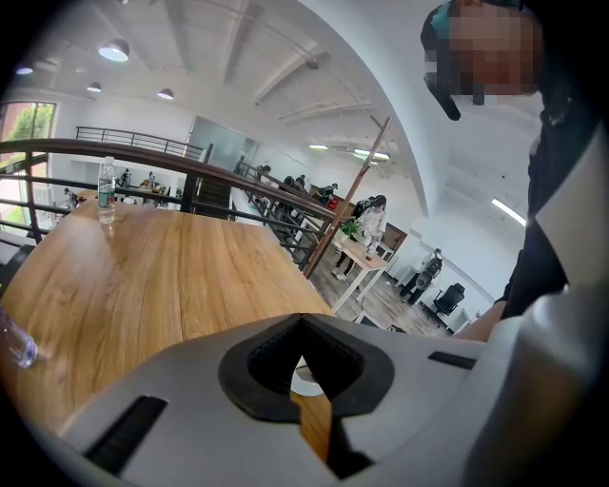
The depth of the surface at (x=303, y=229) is 1.25 meters.
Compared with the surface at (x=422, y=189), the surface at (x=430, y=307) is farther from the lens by 0.90 meters.
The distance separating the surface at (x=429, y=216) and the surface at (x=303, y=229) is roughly 3.80 meters.
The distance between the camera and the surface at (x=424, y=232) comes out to 3.24 meters.
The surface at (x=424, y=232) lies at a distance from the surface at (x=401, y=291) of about 1.74 meters.
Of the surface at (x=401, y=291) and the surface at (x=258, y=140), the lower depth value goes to the surface at (x=401, y=291).
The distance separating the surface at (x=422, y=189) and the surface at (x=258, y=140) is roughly 5.66 meters.
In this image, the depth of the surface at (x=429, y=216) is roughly 3.01 meters.
